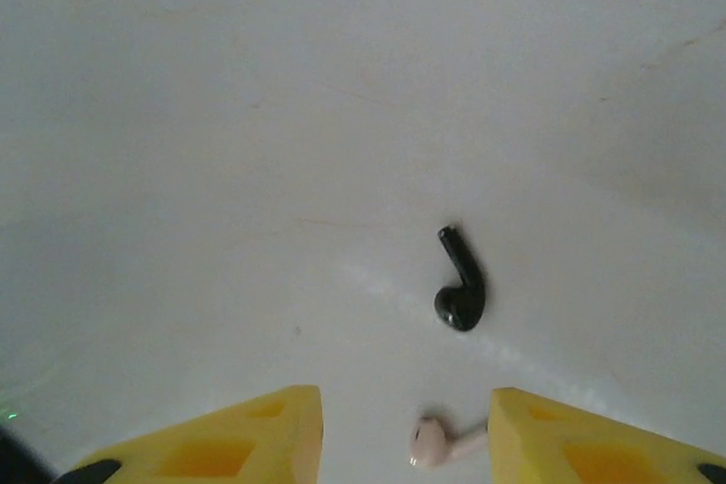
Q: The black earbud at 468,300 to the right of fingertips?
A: Yes
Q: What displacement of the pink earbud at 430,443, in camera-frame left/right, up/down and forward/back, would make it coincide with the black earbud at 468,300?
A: Right: 0.4 inches; up: 2.0 inches; back: 0.7 inches
